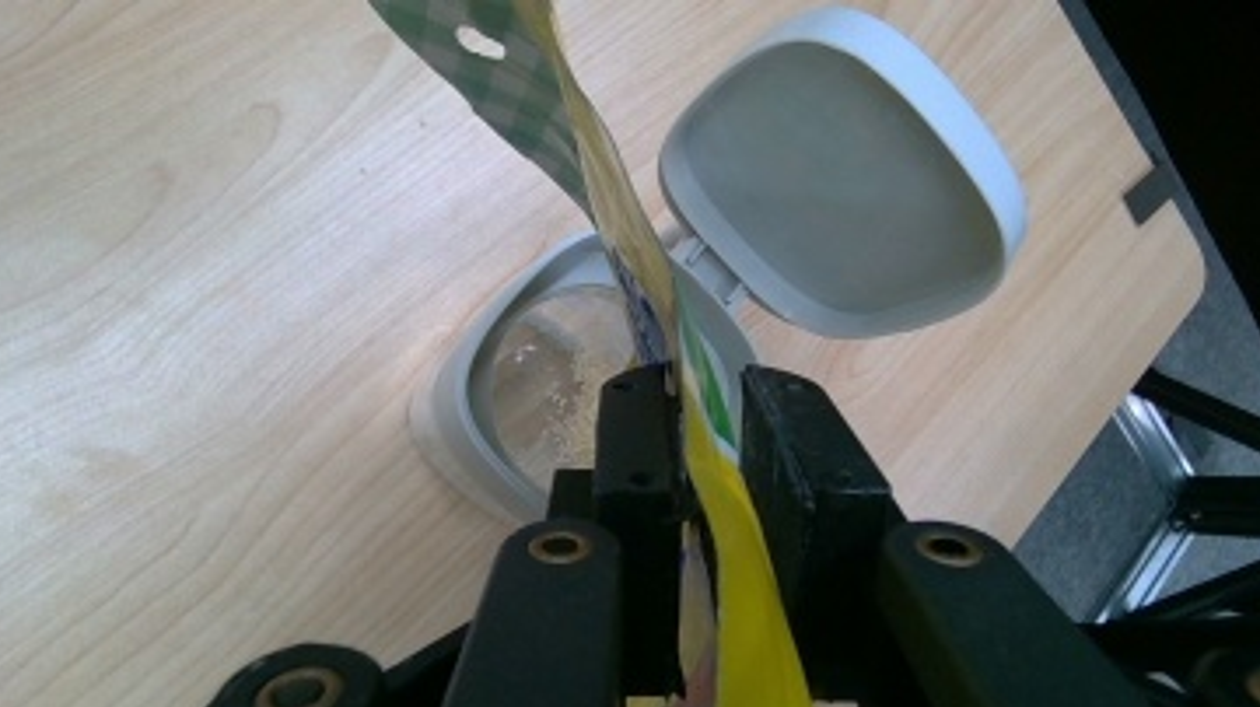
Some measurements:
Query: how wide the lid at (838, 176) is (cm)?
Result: about 7.1 cm
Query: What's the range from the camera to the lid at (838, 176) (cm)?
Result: about 16.2 cm
